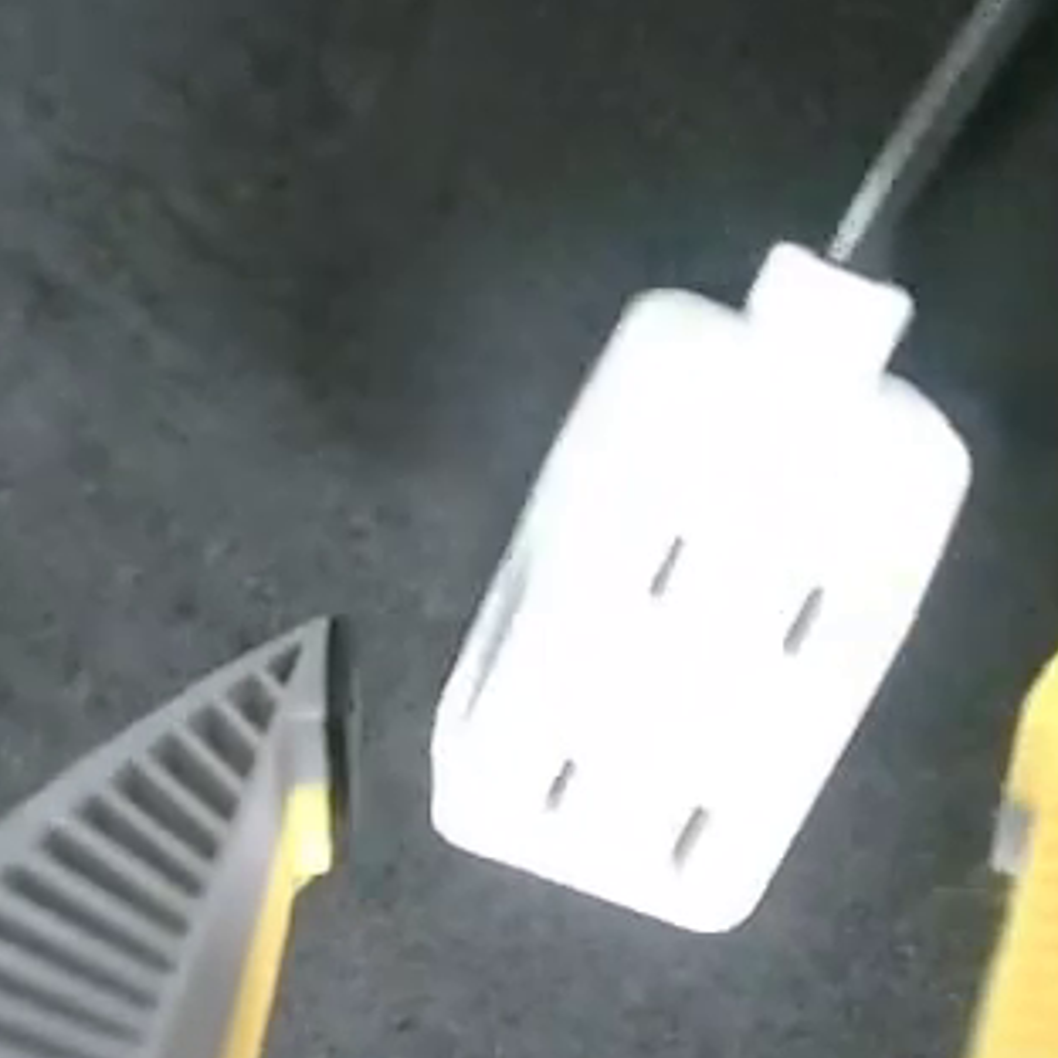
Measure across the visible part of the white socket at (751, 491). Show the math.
Actual size ~ 5.5 cm
Opposite edges: (572, 888), (850, 273)
Size in the image = sqrt((850 - 572)**2 + (888 - 273)**2) = 675 px
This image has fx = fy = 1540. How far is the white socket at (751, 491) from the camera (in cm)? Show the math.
Distance from the camera = focal length * actual size / size in the image = 1540 * 5.5 / 675 = 12.5 cm
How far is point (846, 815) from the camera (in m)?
0.15
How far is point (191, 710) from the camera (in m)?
0.11
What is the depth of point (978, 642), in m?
0.14
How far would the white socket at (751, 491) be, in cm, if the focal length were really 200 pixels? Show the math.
Distance from the camera = focal length * actual size / size in the image = 200 * 5.5 / 675 = 1.6 cm
